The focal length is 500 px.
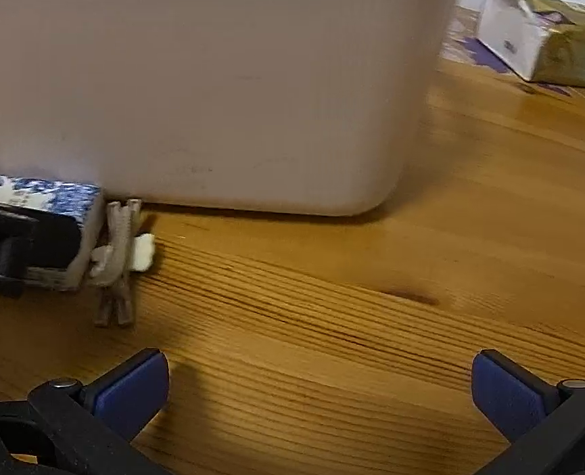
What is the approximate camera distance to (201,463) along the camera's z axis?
0.484 ft

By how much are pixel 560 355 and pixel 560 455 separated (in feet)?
0.47

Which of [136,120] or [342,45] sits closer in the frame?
[342,45]

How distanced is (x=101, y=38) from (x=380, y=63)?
0.10 metres

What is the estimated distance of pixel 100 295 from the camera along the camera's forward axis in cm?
19.1

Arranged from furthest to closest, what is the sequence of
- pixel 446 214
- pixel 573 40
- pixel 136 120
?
pixel 573 40 > pixel 446 214 > pixel 136 120

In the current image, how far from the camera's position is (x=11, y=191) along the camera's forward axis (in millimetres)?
199

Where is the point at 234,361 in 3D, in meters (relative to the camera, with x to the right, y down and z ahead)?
(-0.021, 0.044, 0.177)

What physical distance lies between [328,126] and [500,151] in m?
0.17

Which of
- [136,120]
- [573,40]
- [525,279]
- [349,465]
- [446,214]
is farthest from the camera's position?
[573,40]

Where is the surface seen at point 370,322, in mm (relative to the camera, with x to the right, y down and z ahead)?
(31, 33, 195)

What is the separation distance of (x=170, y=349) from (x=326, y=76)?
0.11 metres

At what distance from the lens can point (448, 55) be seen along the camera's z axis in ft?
1.36

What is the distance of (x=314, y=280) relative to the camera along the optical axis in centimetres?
20.9

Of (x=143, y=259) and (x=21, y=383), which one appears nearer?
(x=21, y=383)

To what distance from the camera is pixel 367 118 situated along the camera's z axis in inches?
7.30

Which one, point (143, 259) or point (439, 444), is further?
point (143, 259)

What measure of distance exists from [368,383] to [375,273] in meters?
0.06

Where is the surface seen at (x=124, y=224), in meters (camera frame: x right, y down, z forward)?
(-0.071, -0.005, 0.205)

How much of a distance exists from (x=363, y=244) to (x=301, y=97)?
78 mm

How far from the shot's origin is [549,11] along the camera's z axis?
14.46 inches

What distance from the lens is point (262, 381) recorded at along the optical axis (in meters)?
0.17

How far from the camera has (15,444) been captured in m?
0.08
